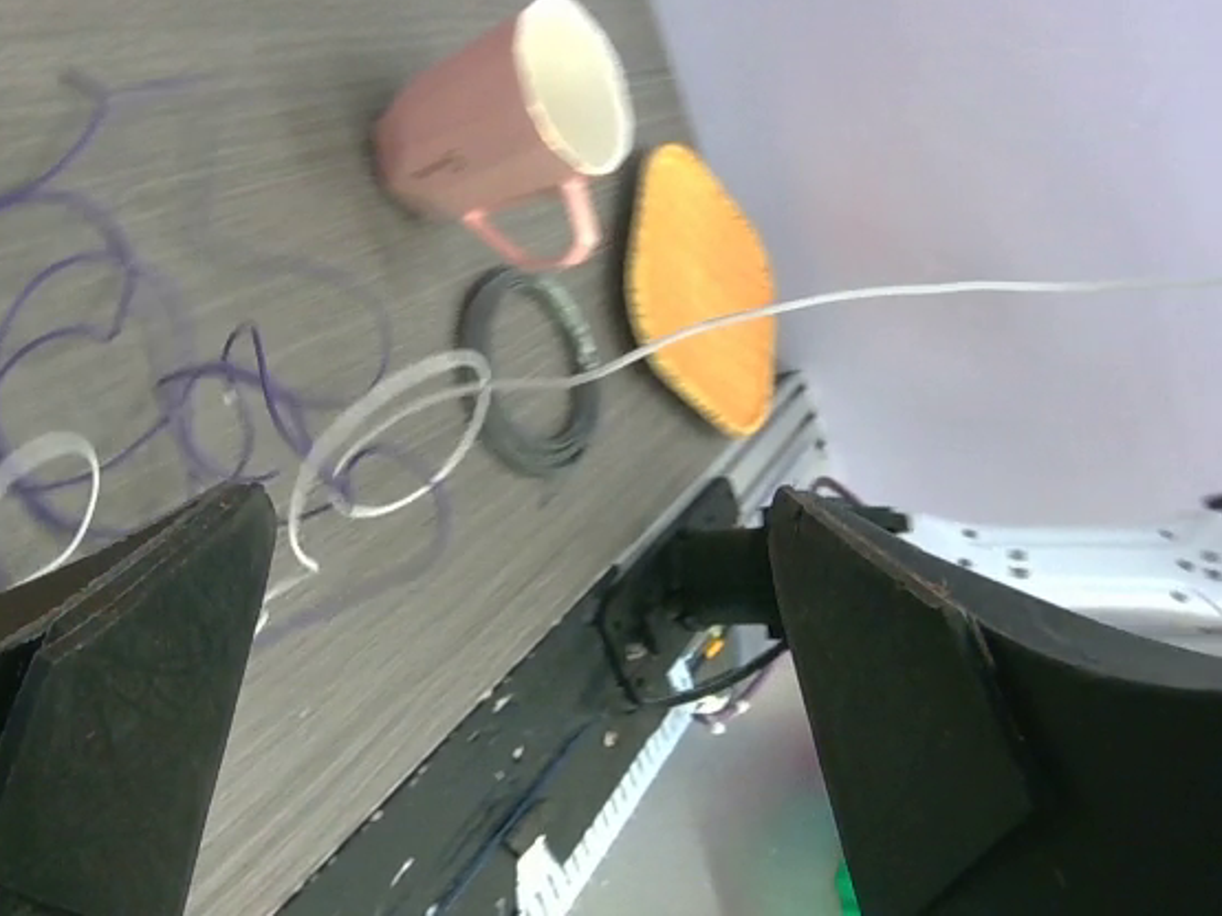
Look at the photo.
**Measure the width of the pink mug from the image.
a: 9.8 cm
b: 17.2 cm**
a

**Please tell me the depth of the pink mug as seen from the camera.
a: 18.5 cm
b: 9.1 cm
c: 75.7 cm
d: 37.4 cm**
d

